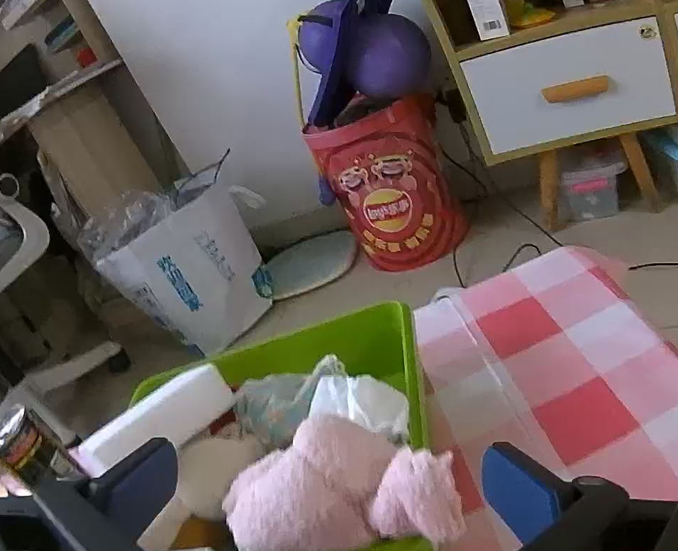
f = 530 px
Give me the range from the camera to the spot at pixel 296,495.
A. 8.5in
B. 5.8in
A
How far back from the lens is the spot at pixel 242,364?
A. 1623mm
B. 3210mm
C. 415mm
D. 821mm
C
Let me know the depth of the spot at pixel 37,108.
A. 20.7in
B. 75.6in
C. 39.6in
C
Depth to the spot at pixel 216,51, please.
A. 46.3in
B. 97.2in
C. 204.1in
A
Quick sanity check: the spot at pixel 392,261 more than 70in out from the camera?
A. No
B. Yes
A
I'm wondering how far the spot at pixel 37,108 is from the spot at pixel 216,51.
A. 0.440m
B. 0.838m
A
